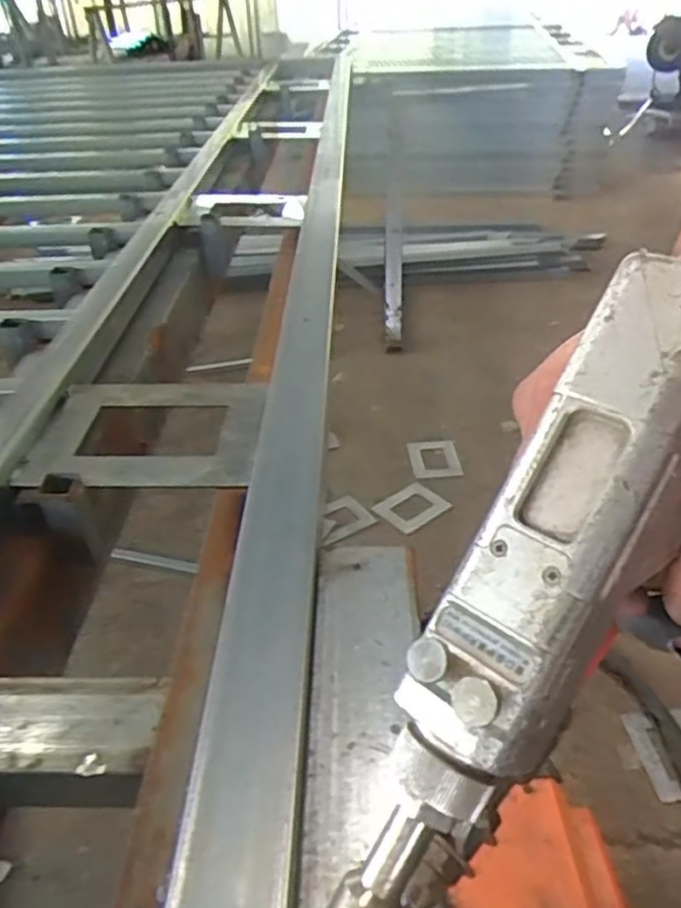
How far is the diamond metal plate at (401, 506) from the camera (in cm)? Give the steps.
Endpoints: (371, 509), (451, 505)
Real size ≈ 18.0 cm
Size in pixels = √((451 - 371)² + (509 - 505)²) = 80 px
Focal length ≈ 690 px
Depth = focal length × real size / size in pixels = 690 × 18.0 / 80 = 155.2 cm
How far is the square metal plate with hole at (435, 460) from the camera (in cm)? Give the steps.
Endpoints: (409, 460), (459, 460)
Real size ≈ 12.2 cm
Size in pixels = 459 - 409 = 50 px
Depth = focal length × real size / size in pixels = 690 × 12.2 / 50 = 168.4 cm
